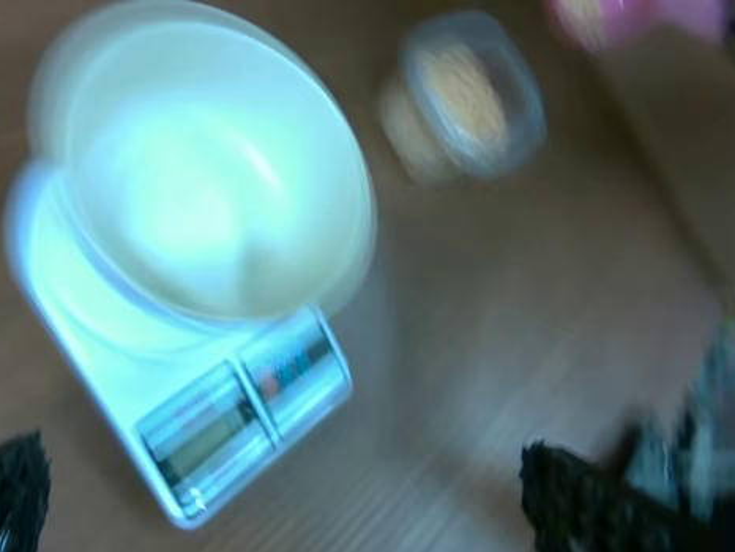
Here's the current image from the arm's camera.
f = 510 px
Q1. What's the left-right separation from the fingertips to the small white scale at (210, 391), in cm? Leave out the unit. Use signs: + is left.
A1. 5.0

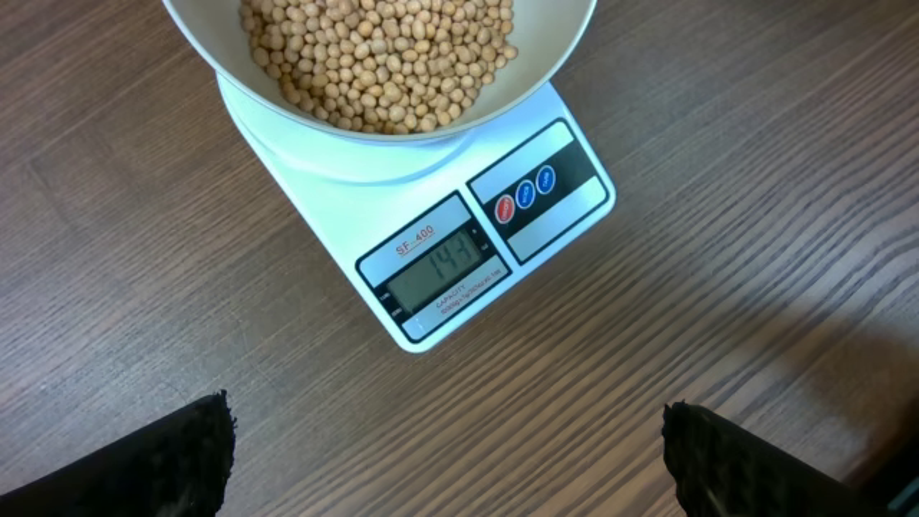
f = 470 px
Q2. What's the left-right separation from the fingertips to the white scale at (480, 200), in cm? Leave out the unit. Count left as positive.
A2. -1.1

